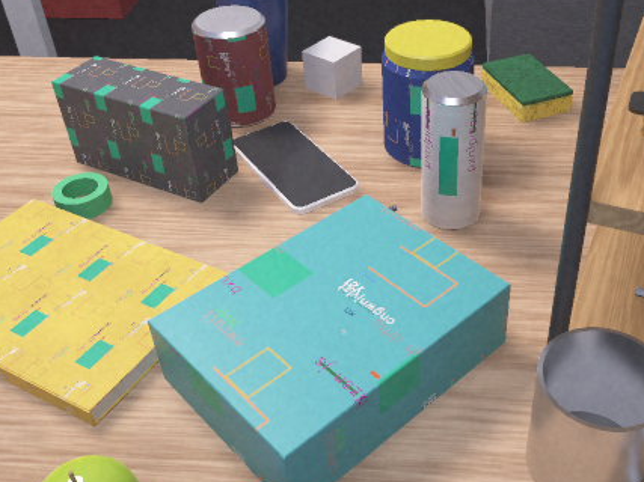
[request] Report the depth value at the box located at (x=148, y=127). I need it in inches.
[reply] 28.1 in
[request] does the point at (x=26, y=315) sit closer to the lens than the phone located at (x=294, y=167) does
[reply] Yes
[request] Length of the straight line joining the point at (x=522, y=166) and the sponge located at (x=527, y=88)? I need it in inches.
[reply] 4.4 in
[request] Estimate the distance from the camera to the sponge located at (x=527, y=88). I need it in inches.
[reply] 31.9 in
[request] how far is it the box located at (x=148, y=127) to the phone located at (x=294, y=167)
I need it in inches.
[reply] 5.5 in
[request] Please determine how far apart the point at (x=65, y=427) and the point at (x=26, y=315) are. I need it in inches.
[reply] 4.2 in
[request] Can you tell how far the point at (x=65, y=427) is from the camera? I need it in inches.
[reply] 21.9 in
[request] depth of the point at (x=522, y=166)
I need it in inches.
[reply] 29.5 in
